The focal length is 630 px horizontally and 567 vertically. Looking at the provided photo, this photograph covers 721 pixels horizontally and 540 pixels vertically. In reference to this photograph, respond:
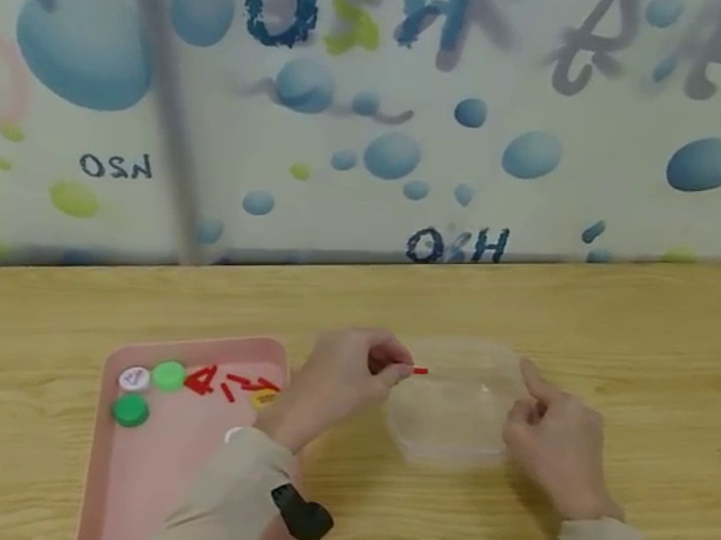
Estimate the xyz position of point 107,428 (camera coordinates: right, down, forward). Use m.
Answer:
(-0.240, 0.168, 0.565)

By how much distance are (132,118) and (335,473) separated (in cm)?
42.7

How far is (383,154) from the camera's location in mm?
699

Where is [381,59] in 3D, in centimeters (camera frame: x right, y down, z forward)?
(1.8, -22.1, 62.2)

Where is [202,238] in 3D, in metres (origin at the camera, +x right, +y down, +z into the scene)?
(-0.191, -0.042, 0.745)

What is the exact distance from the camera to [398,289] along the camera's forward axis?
0.767 meters

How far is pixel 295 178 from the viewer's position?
71.6 cm

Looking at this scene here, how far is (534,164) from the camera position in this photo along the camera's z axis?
70.9 centimetres

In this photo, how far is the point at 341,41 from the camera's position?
0.607 m

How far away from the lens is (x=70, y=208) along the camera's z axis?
0.691 m

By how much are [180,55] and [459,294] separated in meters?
0.421

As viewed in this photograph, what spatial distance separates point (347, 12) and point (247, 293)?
35.2 cm

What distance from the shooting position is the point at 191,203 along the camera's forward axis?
71.4 centimetres

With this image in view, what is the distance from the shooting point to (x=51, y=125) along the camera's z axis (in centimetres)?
61.6

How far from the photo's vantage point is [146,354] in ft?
2.041

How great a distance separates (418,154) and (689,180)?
287mm

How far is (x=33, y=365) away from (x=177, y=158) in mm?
291
